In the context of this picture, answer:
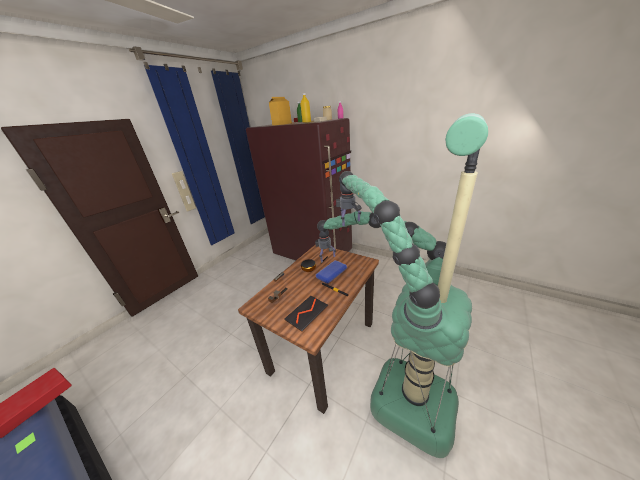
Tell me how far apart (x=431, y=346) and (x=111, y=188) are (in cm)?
308.9

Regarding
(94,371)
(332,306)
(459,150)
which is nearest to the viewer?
(459,150)

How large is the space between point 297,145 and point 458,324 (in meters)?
2.225

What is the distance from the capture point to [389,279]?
2918 millimetres

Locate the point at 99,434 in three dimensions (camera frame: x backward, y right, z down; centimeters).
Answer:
(-169.2, -163.5, 144.2)

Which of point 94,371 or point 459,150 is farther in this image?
point 94,371

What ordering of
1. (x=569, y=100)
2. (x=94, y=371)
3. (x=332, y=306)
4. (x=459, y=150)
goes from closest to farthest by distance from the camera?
(x=459, y=150), (x=332, y=306), (x=569, y=100), (x=94, y=371)

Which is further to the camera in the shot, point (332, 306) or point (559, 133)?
point (559, 133)

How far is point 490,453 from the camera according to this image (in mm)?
1418

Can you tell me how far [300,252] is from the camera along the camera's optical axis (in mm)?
3302

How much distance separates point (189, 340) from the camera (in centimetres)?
236.0

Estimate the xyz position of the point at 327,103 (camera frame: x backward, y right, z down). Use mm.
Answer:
(-2857, 94, -1710)

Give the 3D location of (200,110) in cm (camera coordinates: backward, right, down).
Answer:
(-301.2, -157.8, -171.0)

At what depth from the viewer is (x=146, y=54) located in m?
2.443

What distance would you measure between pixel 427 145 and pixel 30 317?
4.261 meters

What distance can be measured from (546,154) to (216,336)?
3561 millimetres

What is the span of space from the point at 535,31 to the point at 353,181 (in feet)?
6.918

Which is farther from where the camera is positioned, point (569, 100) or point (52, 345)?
point (52, 345)

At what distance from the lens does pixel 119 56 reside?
2.275 m

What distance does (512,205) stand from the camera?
2.307 meters

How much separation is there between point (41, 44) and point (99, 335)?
274.8 centimetres

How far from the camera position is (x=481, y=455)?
141.4 centimetres

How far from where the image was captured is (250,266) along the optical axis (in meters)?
3.450
